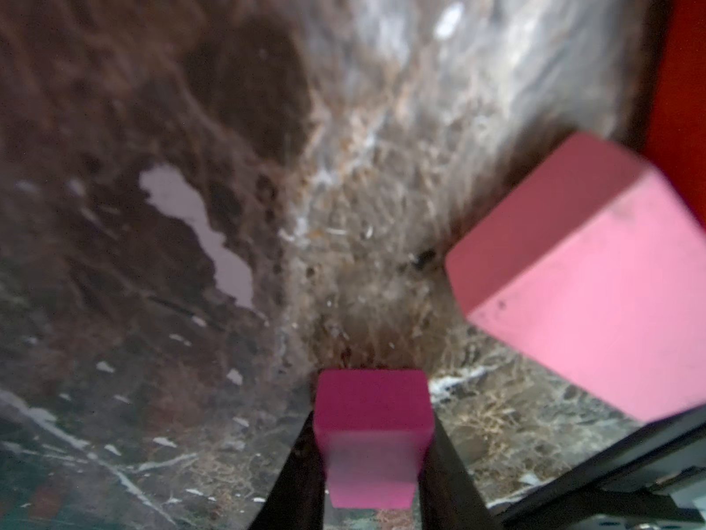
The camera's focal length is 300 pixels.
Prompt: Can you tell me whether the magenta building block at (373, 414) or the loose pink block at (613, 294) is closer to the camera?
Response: The loose pink block

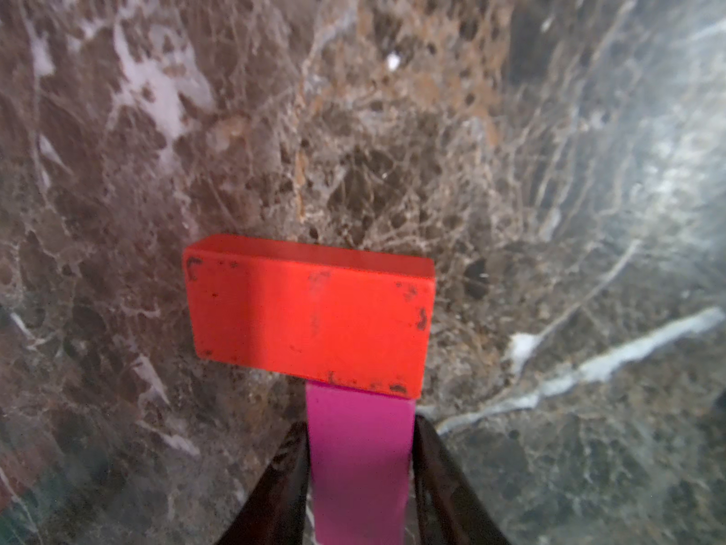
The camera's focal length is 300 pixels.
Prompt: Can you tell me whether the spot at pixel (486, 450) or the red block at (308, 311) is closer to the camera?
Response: The red block at (308, 311)

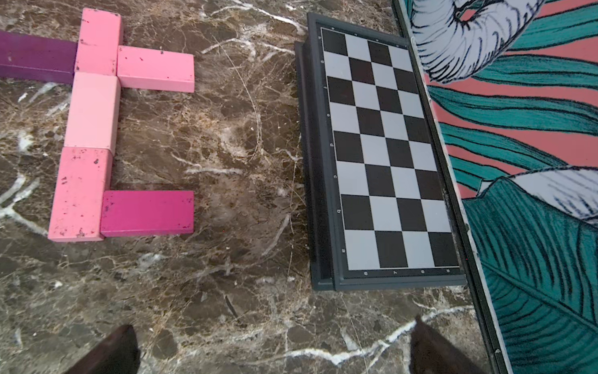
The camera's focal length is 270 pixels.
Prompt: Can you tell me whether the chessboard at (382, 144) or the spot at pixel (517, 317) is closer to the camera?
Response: The chessboard at (382, 144)

